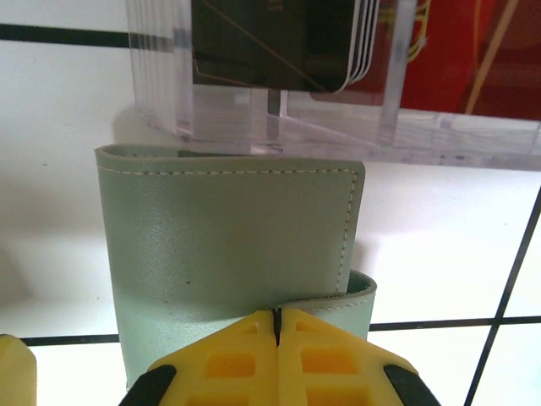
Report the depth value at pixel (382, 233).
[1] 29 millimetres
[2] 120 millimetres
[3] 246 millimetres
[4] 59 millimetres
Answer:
2
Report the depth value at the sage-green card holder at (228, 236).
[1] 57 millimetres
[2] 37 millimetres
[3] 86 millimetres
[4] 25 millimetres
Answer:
3
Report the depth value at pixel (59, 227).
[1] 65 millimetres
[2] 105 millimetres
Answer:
2
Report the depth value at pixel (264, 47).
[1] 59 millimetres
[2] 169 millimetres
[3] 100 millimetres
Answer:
1
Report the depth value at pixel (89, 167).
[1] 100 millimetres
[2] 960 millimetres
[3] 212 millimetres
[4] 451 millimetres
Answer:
1
